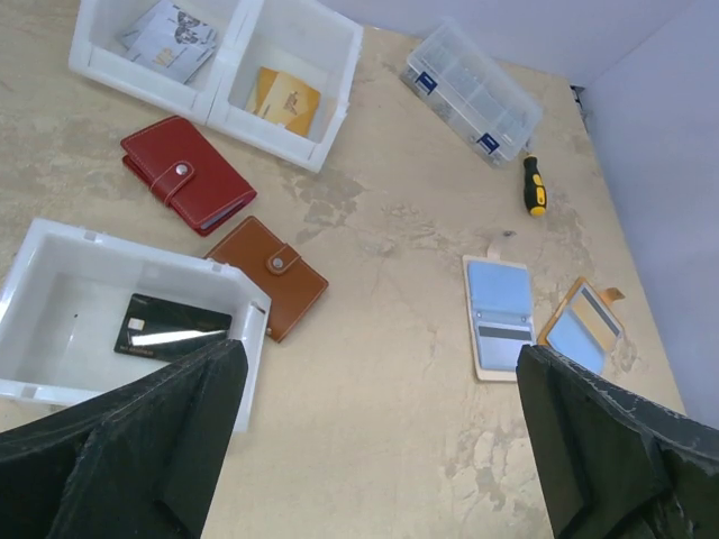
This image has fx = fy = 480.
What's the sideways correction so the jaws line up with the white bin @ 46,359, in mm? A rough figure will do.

Left by 269 mm

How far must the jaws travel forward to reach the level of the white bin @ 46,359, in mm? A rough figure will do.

Approx. 116 mm

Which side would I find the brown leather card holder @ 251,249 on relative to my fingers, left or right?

Left

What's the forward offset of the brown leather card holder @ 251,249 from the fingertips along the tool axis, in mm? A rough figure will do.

Approx. 242 mm

